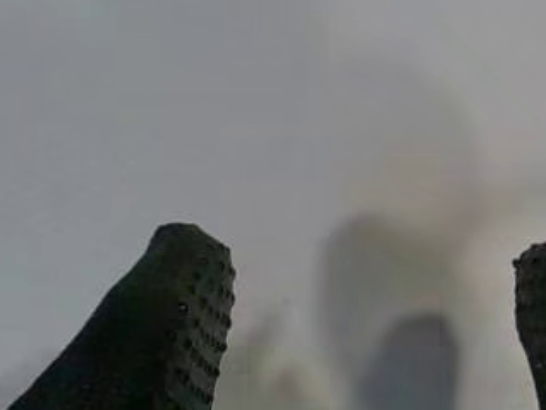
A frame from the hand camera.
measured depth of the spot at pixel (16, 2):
152 millimeters.
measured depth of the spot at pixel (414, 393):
112 millimeters.
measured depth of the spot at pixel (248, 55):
139 millimeters.
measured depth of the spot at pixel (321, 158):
129 millimeters.
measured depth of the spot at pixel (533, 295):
97 millimeters.
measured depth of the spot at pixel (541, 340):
95 millimeters.
